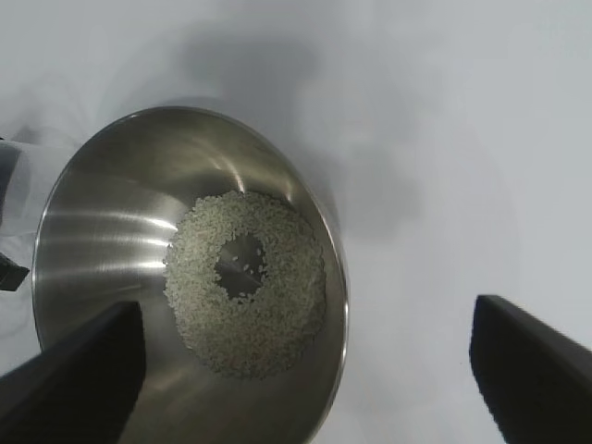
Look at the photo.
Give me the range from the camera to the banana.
I can't tell, because I don't see any banana.
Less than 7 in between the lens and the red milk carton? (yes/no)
I can't tell, because I don't see any red milk carton.
which one closer to camera, point (117,36) or point (521,74)?
Point (521,74) is closer.
Any rice in view? (yes/no)
Yes.
